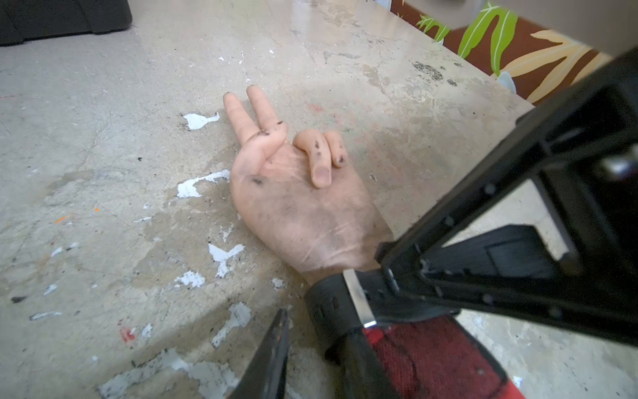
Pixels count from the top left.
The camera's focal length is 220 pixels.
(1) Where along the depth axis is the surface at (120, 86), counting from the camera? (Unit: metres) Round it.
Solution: 0.21 metres
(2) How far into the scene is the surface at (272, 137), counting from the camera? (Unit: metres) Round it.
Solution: 0.14 metres
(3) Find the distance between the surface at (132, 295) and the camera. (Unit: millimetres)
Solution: 123 millimetres
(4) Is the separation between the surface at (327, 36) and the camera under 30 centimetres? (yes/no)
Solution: no
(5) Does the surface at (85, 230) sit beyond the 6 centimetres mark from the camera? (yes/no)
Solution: yes
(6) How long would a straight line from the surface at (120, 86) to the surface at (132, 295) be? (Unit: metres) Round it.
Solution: 0.19 metres
